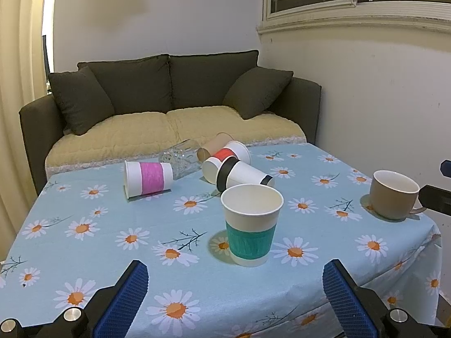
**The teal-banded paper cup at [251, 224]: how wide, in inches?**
It's about 2.3in across.

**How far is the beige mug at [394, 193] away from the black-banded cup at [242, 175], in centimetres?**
I'd say 27.6cm.

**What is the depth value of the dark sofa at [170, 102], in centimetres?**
Depth: 135.0cm.

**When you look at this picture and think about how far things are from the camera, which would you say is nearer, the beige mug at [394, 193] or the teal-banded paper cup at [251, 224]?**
The teal-banded paper cup is closest.

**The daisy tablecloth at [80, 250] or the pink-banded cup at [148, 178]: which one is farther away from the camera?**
The pink-banded cup is farther.

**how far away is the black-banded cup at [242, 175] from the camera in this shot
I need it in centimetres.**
Around 44.6cm.

